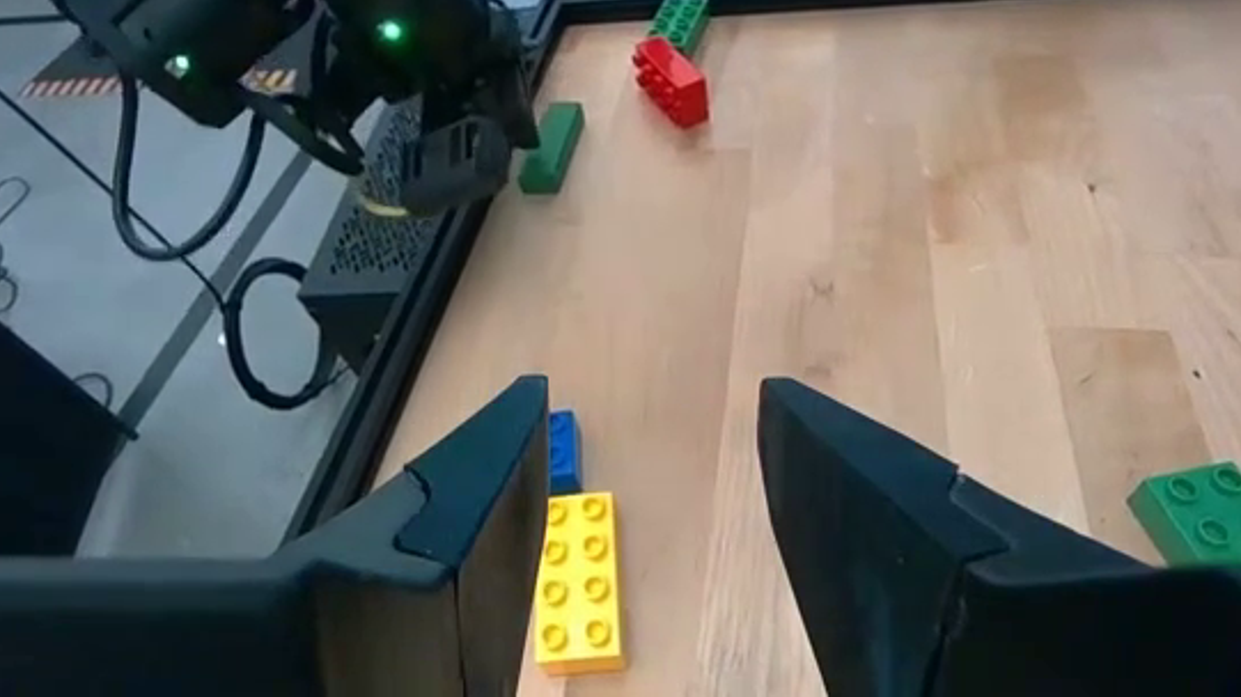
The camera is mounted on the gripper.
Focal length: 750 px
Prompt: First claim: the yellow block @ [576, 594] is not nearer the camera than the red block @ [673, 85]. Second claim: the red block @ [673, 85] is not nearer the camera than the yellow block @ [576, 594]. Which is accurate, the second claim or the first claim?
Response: the second claim

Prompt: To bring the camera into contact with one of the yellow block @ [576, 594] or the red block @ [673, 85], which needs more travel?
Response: the red block

